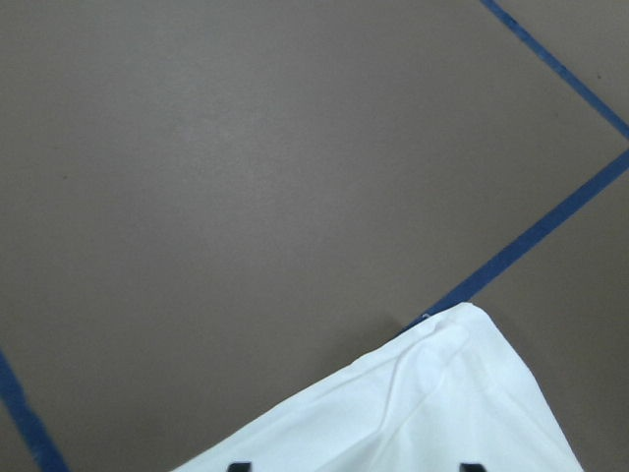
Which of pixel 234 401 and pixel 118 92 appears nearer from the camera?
pixel 234 401

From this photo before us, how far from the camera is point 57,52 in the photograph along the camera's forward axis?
0.949 feet

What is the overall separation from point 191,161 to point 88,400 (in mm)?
138

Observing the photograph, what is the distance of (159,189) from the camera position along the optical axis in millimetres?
261

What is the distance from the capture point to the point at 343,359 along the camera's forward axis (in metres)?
0.235

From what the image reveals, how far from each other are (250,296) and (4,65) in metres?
0.214

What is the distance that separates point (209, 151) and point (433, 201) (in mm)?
139

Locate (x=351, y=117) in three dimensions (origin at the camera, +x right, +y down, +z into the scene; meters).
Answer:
(0.023, -0.076, 0.294)

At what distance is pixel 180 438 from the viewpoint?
214 millimetres

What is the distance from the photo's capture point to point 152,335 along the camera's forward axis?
9.06 inches

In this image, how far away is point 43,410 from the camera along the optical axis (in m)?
0.212

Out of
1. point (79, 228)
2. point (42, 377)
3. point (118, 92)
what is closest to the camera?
point (42, 377)

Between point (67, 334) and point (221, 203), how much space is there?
10.4cm

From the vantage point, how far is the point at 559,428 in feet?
0.763

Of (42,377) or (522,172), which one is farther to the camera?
(522,172)

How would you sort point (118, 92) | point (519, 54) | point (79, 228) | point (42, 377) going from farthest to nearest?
point (519, 54), point (118, 92), point (79, 228), point (42, 377)

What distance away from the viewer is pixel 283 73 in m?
0.302

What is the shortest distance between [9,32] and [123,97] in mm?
91

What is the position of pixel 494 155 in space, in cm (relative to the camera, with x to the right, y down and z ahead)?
(11.6, -5.1, 29.4)

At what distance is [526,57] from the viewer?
0.330 m

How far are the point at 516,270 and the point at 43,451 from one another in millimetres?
260

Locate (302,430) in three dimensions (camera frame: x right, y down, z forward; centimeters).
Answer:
(-0.6, 9.3, 21.5)
